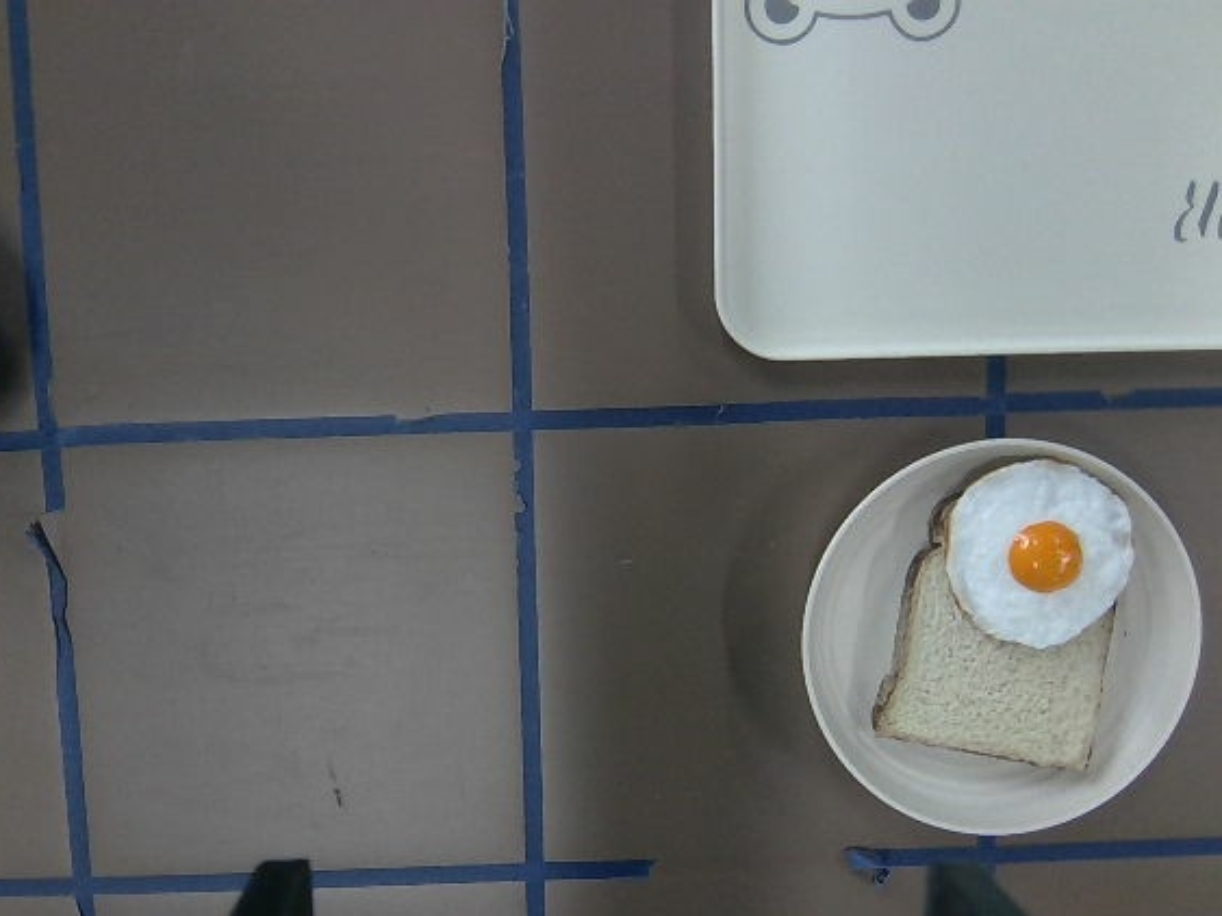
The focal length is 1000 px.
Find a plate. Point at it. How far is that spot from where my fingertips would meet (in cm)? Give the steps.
Where the fingertips would meet: pixel (611, 885), depth ≈ 16.0 cm
Plate: pixel (940, 786), depth ≈ 52.3 cm
Ahead = object depth − fingertip depth = 52.3 − 16.0 = 36.3 cm
Right of the fingertips ≈ 19.9 cm
Down from the fingertips ≈ 8.1 cm
Total distance = √(ahead² + right² + down²) = √(36.3² + 19.9² + 8.1²) = 42.2 cm
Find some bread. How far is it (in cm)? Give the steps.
Position in the image: (973, 693)
Edge pixels: (897, 635), (1101, 688)
Size in the image = √((1101 − 897)² + (688 − 635)²) = 211 px
Actual size ≈ 10.7 cm
Distance = focal length × actual size / size in the image = 1000 × 10.7 / 211 = 50.7 cm
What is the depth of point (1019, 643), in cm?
50.7
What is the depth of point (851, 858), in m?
0.538
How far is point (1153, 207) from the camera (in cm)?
50.2
